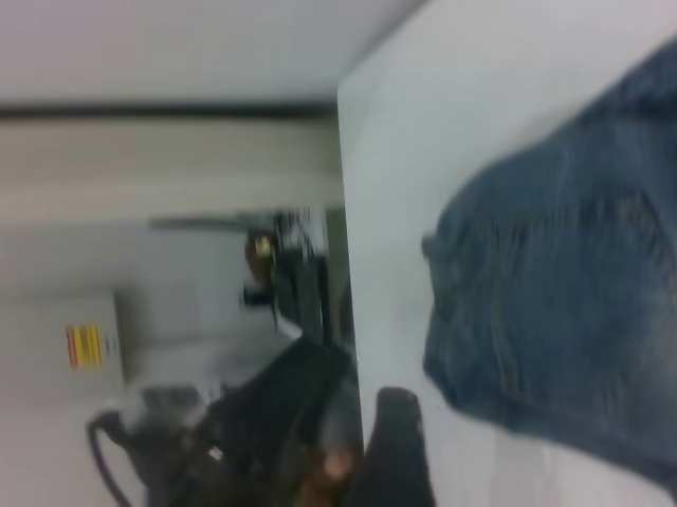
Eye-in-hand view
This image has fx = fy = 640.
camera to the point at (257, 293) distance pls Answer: About 119 inches
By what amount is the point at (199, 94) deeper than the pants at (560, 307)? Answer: About 21 inches
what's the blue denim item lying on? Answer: a white surface
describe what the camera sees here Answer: A blurry, tilted view of a folded blue denim garment on a white tabletop, with dark equipment and a pale box with a red and yellow label off to the left.
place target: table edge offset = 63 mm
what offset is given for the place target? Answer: The place target offset is 63 mm.
